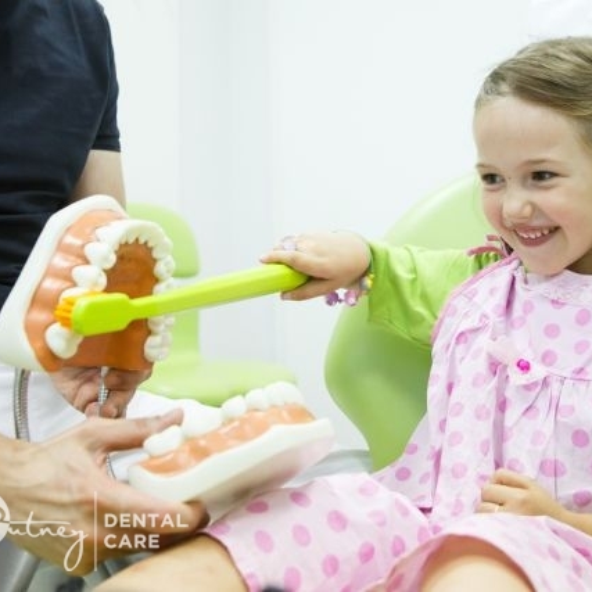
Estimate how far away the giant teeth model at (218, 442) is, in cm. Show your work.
Opposite edges: (130, 485), (303, 399)
Physical size ~ 11.2 cm
Size in the image = sqrt((303 - 130)**2 + (485 - 399)**2) = 193 px
Focal length ~ 830 px
Depth = focal length * physical size / size in the image = 830 * 11.2 / 193 = 48.2 cm
